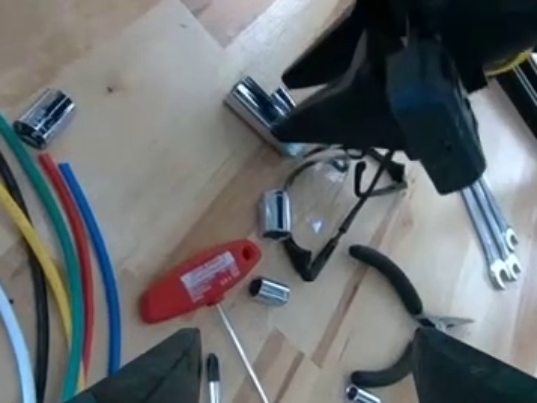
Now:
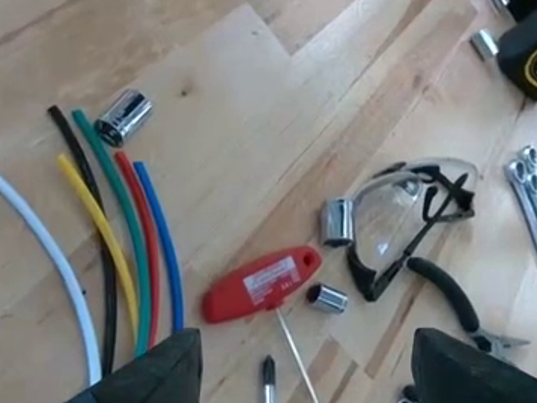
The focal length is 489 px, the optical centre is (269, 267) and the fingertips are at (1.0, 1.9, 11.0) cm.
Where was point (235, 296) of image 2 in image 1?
[173, 295]
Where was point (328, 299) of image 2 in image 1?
[270, 292]
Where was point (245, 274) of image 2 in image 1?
[183, 272]
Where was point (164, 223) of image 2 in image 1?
[96, 225]
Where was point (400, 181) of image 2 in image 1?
[330, 159]
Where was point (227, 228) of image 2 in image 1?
[162, 227]
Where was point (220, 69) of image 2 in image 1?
[148, 64]
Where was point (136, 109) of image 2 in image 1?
[57, 108]
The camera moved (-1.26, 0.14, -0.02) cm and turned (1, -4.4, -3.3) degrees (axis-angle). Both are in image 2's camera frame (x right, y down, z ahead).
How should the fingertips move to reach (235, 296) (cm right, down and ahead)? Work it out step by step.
Match in image 1: (173, 295)
Lens distortion: small
Corrected for the turn = (173, 295) rotated by (-1, 4.4, 3.3) degrees = (210, 299)
Disparity in x = 210 - 235 = -25 px
Pixels from centre = 210 - 269 = -59 px
Depth = (focal length * move right - pixels from centre * move ahead) / disparity = (489 * (-1.26) - (-59) * (-0.02)) / (-25) = (-616.14 - 1.18) / (-25) = -617.32 / (-25) = 24.7 cm
Right of the camera = (x - centre x) * depth / focal length = (235 - 269) * 24.7 / 489 = -1.7 cm
Down from the camera = (y - centre y) * depth / focal length = (296 - 267) * 24.7 / 489 = 1.5 cm
From the fingertips = (right, down, depth) - fingertips = (-1.7, 1.5, 24.7) - (1.0, 1.9, 11.0) = (-2.7, -0.4, 13.7) cm
If I closed now, would that point be between the fingertips? no
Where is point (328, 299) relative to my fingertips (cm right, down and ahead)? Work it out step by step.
Match in image 1: (270, 292)
Lens distortion: small
Corrected for the turn = (270, 292) rotated by (-1, 4.4, 3.3) degrees = (306, 302)
Disparity in x = 306 - 328 = -22 px
Pixels from centre = 306 - 269 = 37 px
Depth = (focal length * move right - pixels from centre * move ahead) / disparity = (489 * (-1.26) - 37 * (-0.02)) / (-22) = (-616.14 - (-0.74)) / (-22) = -615.4 / (-22) = 28.0 cm
Right of the camera = (x - centre x) * depth / focal length = (328 - 269) * 28.0 / 489 = 3.4 cm
Down from the camera = (y - centre y) * depth / focal length = (299 - 267) * 28.0 / 489 = 1.8 cm
From the fingertips = (right, down, depth) - fingertips = (3.4, 1.8, 28.0) - (1.0, 1.9, 11.0) = (2.4, -0.1, 17.0) cm
If I closed now, would that point be between the fingertips? no
